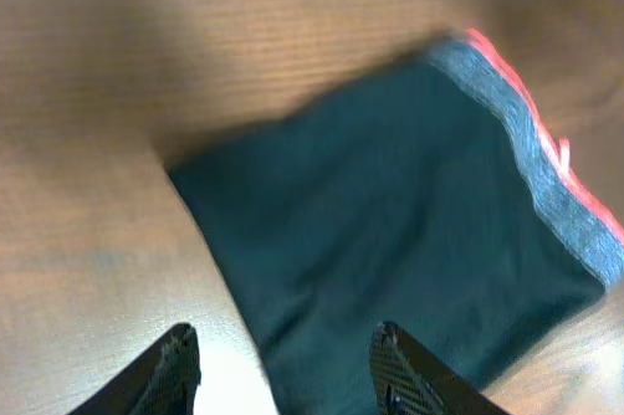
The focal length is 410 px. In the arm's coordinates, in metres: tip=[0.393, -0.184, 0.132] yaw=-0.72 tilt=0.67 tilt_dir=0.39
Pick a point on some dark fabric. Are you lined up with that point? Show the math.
Dark fabric: pixel (362, 208)
Spot straight below the gripper: (200, 290)
Offset right in the image ≈ 0.102 m
Offset up in the image ≈ 0.052 m
Image right, in the arm's axes = (cos(yaw), sin(yaw)) = (cos(-0.72), sin(-0.72)) = (0.752, -0.659)
Image up, in the arm's axes = (-sin(yaw), cos(yaw)) = (0.659, 0.752)
Move = offset right * image right + offset up * image up = 0.102 * (0.752, -0.659) + 0.052 * (0.659, 0.752) = (0.111, -0.028) m
Goal = tip + move = (0.393, -0.184) + (0.111, -0.028) = (0.504, -0.212) m
Distance to move = sqrt(0.111^2 + (-0.028)^2) = 0.114 m
Lined up (within 0.02 m)? 0.114 >= 0.02, so no
